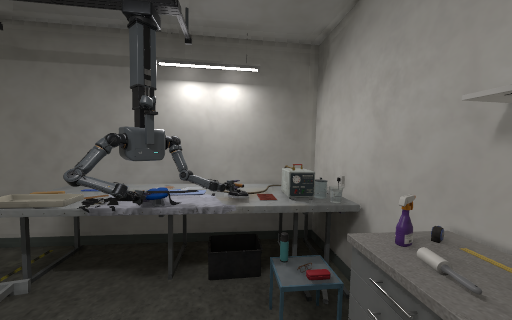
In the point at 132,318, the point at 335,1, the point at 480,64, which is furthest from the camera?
the point at 335,1

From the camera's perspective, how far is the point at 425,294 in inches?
25.04

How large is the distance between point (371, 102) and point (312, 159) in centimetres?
128.8

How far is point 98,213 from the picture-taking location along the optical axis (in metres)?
1.618

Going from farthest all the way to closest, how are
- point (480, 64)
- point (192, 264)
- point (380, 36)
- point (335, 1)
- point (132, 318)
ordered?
point (192, 264) > point (335, 1) > point (380, 36) > point (132, 318) > point (480, 64)

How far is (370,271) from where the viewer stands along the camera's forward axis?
3.048 feet

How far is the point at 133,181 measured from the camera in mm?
2699

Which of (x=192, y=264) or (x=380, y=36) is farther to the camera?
(x=192, y=264)

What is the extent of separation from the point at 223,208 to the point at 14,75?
300.5 cm

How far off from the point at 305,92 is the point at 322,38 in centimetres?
68.1

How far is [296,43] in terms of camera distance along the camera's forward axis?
2832mm

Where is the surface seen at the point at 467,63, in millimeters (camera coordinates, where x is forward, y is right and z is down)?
(1064, 1072, -489)

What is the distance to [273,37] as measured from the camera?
2694 millimetres

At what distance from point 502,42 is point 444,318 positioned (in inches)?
45.92

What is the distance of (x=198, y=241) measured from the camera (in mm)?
2839

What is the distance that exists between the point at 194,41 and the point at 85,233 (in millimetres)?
2811

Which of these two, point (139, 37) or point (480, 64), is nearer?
point (480, 64)

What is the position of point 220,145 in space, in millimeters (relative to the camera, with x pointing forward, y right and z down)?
(2801, -474, -194)

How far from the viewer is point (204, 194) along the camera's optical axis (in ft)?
7.026

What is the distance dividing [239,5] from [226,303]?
275.2cm

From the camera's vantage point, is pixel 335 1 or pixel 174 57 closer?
pixel 335 1

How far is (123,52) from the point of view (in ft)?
8.478

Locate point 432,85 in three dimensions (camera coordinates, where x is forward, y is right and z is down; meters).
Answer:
(1.247, 1.049, -0.443)
